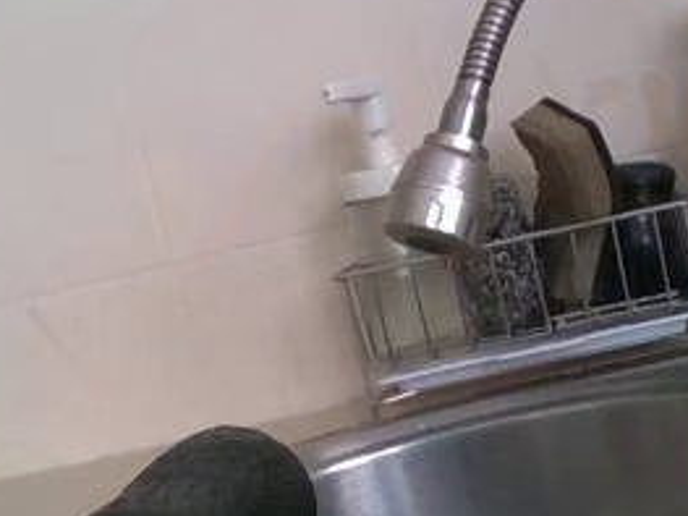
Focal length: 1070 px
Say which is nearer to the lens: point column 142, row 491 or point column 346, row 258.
point column 142, row 491
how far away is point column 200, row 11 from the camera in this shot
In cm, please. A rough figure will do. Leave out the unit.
66
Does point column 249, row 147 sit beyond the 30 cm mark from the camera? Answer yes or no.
Yes
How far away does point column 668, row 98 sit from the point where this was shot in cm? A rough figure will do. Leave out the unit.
61
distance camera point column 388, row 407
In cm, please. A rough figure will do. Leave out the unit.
60
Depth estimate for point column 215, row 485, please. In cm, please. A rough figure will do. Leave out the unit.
9
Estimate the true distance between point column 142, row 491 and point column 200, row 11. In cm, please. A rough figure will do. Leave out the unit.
60
